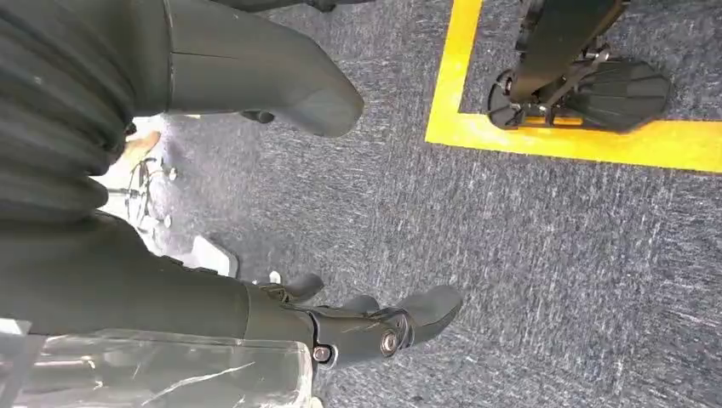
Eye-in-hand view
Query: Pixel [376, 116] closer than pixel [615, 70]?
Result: No
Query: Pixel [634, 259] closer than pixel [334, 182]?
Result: Yes
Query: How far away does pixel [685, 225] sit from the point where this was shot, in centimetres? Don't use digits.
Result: Forty-six centimetres
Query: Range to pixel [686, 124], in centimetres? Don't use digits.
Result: Forty-seven centimetres
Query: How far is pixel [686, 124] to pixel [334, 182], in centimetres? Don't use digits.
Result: Sixty-six centimetres
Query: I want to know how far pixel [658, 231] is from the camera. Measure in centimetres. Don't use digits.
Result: Forty-eight centimetres
